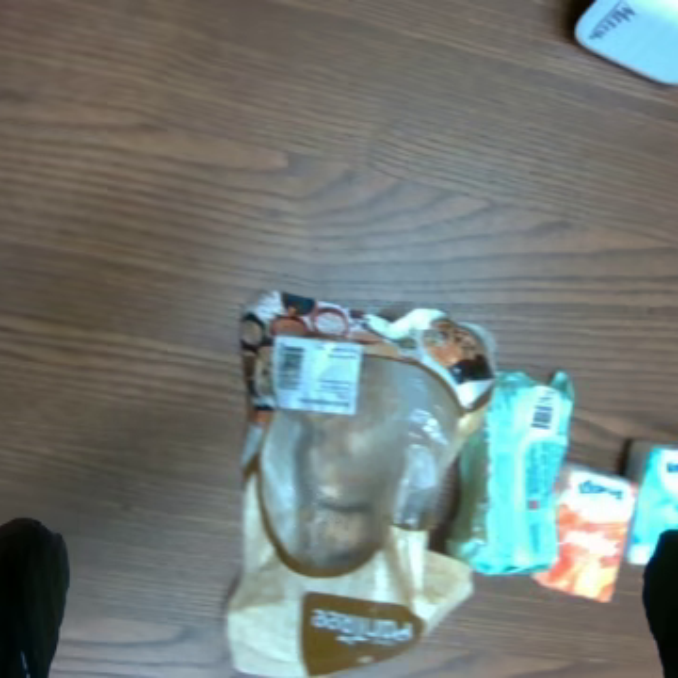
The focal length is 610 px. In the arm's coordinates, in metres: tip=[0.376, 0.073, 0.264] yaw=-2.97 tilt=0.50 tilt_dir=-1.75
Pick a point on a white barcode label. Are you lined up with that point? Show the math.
White barcode label: at (317, 366)
Going straight down, the gripper lands at: (264, 402)
Offset right in the picture ≈ 0.027 m
Offset up in the picture ≈ 0.021 m
Picture right, in the arm's axes = (cos(yaw), sin(yaw)) = (cos(-2.97), sin(-2.97)) = (-0.985, -0.171)
Picture up, in the arm's axes = (-sin(yaw), cos(yaw)) = (0.171, -0.985)
Move = offset right × picture right + offset up × picture up = 0.027 × (-0.985, -0.171) + 0.021 × (0.171, -0.985) = (-0.023, -0.025) m
New position = tip + move = (0.376, 0.073) + (-0.023, -0.025) = (0.353, 0.048) m
Length of the move = √((-0.023)² + (-0.025)²) = 0.034 m
Lined up (within 0.02 m)? 0.034 ≥ 0.02, so no
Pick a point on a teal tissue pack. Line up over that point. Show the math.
Teal tissue pack: at (505, 526)
Going straight down, the gripper lands at: (264, 402)
Offset right in the picture ≈ 0.135 m
Offset up in the picture ≈ -0.069 m
Picture right, in the arm's axes = (cos(yaw), sin(yaw)) = (cos(-2.97), sin(-2.97)) = (-0.985, -0.171)
Picture up, in the arm's axes = (-sin(yaw), cos(yaw)) = (0.171, -0.985)
Move = offset right × picture right + offset up × picture up = 0.135 × (-0.985, -0.171) + (-0.069) × (0.171, -0.985) = (-0.145, 0.045) m
New position = tip + move = (0.376, 0.073) + (-0.145, 0.045) = (0.231, 0.118) m
Length of the move = √((-0.145)² + 0.045²) = 0.152 m
Lined up before moving (within 0.02 m)? 0.152 ≥ 0.02, so no
